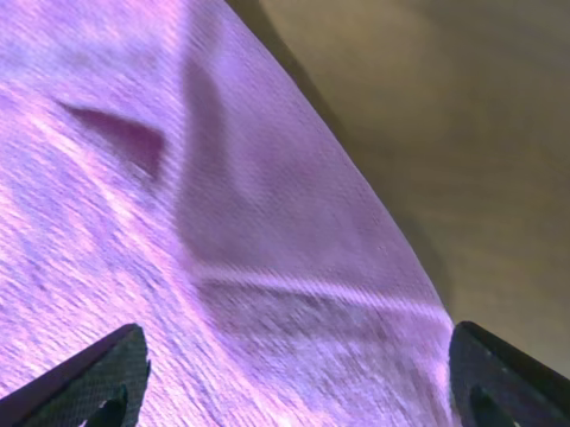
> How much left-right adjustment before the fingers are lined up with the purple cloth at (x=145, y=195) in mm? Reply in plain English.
Estimate: 55mm to the left.
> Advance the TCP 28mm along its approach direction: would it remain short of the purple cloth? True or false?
True.
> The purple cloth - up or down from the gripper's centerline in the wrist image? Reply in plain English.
Needs to go up.
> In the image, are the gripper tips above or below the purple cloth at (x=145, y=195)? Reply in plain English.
The gripper tips appear below the purple cloth at (x=145, y=195) in the image.
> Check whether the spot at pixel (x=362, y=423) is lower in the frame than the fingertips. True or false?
True.
